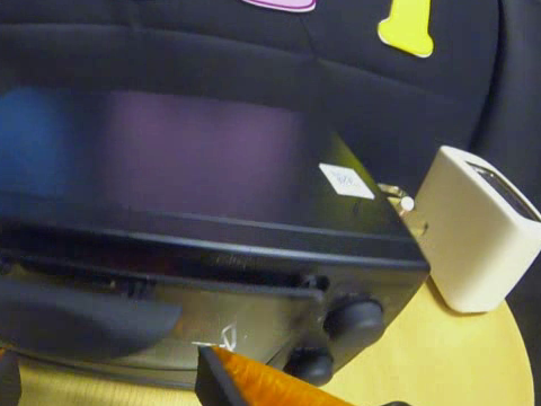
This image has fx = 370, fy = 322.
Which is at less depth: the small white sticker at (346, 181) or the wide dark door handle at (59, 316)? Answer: The wide dark door handle.
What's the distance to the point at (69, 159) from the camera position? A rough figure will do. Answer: 0.19 m.
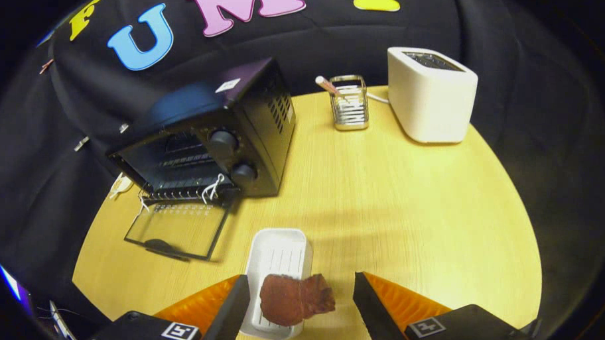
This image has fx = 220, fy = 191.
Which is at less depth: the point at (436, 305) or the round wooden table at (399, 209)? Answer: The point at (436, 305).
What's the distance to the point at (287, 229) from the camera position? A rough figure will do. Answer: 0.25 m.
